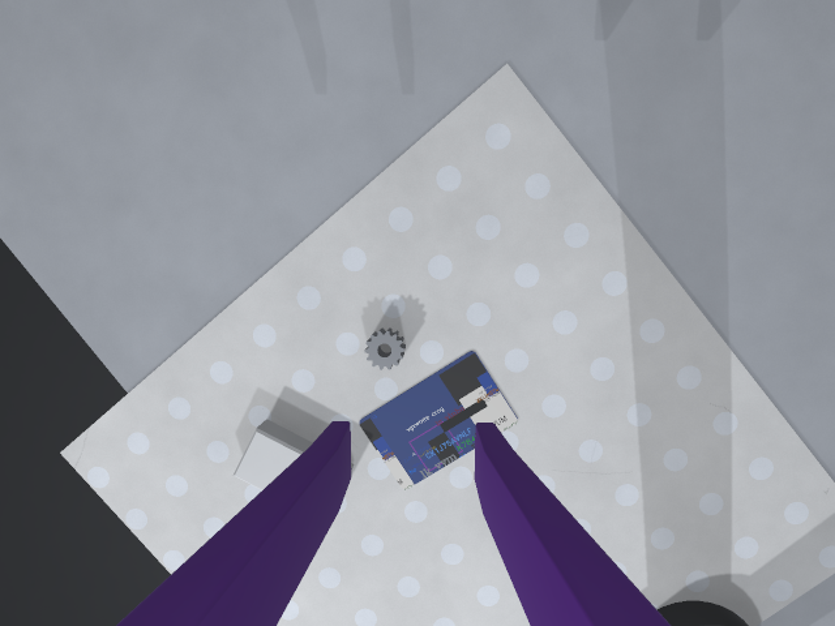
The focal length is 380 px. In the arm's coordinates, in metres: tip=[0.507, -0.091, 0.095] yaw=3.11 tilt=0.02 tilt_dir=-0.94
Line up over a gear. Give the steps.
Gear: pixel (380, 354)
Going straight down, the gripper lands at: (421, 366)
Offset right in the picture ≈ -0.024 m
Offset up in the picture ≈ 0.010 m
Picture right, in the arm's axes = (cos(yaw), sin(yaw)) = (cos(3.11), sin(3.11)) = (-1.000, 0.032)
Picture up, in the arm's axes = (-sin(yaw), cos(yaw)) = (-0.032, -1.000)
Move = offset right × picture right + offset up × picture up = -0.024 × (-1.000, 0.032) + 0.010 × (-0.032, -1.000) = (0.024, -0.011) m
Goal = tip + move = (0.507, -0.091) + (0.024, -0.011) = (0.531, -0.102) m
Length of the move = √(0.024² + (-0.011)²) = 0.026 m
Lined up to begin with (within 0.02 m)? 0.026 ≥ 0.02, so no
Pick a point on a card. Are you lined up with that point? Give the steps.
Card: pixel (436, 420)
Going straight down, the gripper lands at: (421, 366)
Offset right in the picture ≈ 0.009 m
Offset up in the picture ≈ -0.034 m
Picture right, in the arm's axes = (cos(yaw), sin(yaw)) = (cos(3.11), sin(3.11)) = (-1.000, 0.032)
Picture up, in the arm's axes = (-sin(yaw), cos(yaw)) = (-0.032, -1.000)
Move = offset right × picture right + offset up × picture up = 0.009 × (-1.000, 0.032) + (-0.034) × (-0.032, -1.000) = (-0.008, 0.034) m
Goal = tip + move = (0.507, -0.091) + (-0.008, 0.034) = (0.499, -0.057) m
Length of the move = √((-0.008)² + 0.034²) = 0.035 m
Lined up (within 0.02 m)? 0.035 ≥ 0.02, so no
